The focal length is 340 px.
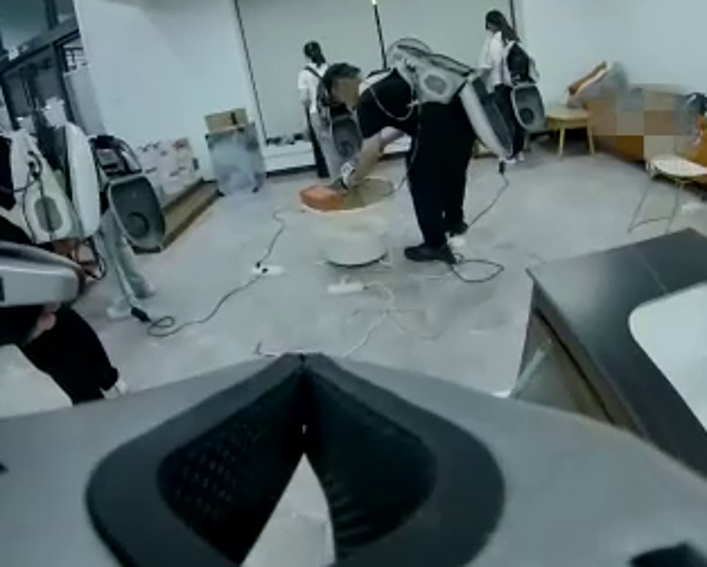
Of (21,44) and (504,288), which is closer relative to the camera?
(504,288)

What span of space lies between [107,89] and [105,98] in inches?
6.01

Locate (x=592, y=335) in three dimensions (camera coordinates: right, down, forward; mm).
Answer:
(403, 105, 551)

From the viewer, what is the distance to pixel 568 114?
3.21 m

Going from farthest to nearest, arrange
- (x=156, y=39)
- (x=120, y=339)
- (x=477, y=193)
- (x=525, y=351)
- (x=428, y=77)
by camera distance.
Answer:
(x=156, y=39), (x=477, y=193), (x=120, y=339), (x=428, y=77), (x=525, y=351)

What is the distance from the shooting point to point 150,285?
2249 millimetres

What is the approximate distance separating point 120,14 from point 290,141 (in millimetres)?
3151

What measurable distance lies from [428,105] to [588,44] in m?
3.70

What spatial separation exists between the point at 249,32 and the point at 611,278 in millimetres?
4686

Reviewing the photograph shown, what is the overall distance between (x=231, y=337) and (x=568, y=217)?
2.41 meters

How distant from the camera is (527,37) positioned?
3.31 metres

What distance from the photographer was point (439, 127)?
1.59 metres

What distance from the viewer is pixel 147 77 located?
3661 mm

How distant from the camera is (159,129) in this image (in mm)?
4101

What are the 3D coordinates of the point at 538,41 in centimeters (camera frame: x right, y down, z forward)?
(240.5, -276.2, 331.7)

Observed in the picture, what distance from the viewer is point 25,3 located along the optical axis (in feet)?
9.73

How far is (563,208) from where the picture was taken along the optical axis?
8.148ft

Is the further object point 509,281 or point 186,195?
point 186,195

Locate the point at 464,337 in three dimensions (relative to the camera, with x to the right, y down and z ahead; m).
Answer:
(0.516, 0.263, 1.645)

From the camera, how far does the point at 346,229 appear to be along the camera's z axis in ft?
6.77

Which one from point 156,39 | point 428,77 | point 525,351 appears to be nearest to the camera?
point 525,351

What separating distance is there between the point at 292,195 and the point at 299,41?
6.829 feet

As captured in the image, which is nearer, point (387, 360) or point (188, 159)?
point (387, 360)
